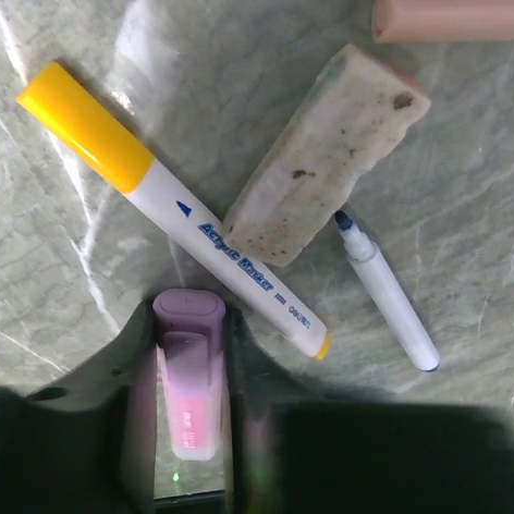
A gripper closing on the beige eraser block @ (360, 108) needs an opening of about 2 centimetres.
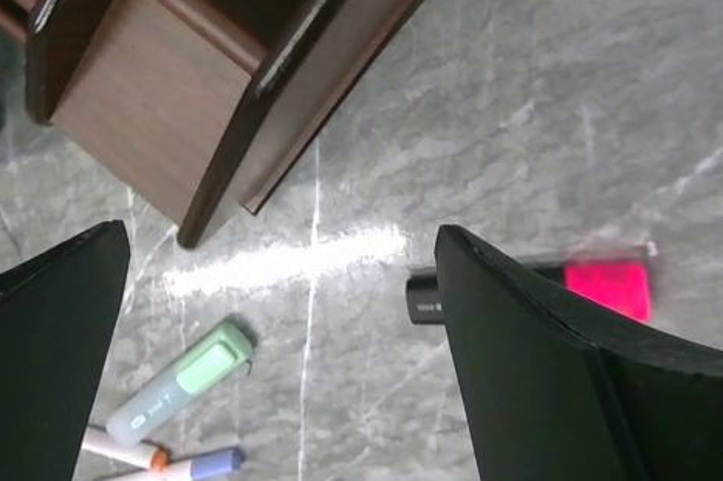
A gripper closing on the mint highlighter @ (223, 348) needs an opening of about 2 centimetres.
